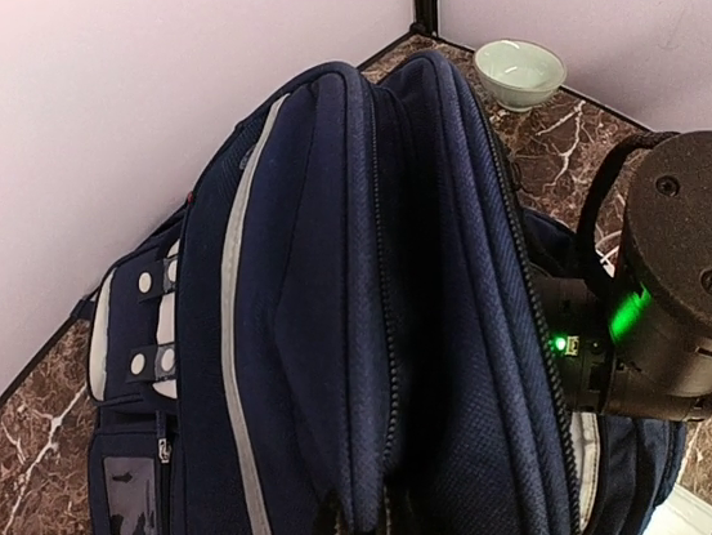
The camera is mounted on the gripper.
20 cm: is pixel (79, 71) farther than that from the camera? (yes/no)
Yes.
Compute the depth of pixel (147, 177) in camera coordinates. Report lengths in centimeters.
48.0 cm.
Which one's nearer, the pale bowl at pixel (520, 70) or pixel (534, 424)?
Pixel (534, 424).
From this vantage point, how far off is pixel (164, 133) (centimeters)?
46.7 cm.
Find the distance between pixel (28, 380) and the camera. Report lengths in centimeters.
41.9 cm.
